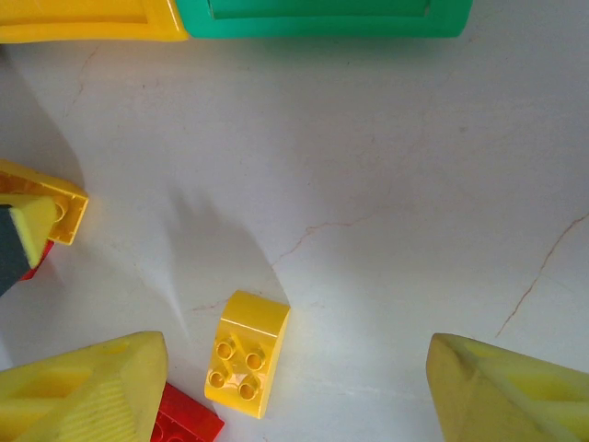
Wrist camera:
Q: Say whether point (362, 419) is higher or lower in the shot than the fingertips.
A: lower
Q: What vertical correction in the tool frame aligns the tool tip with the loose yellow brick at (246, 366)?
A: down 7.2 cm
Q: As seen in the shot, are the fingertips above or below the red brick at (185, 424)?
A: above
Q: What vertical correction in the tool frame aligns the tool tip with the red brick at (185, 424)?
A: down 10.7 cm
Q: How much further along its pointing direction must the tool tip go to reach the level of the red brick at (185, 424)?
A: 5.0 cm
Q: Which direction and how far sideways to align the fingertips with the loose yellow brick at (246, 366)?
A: left 2.5 cm
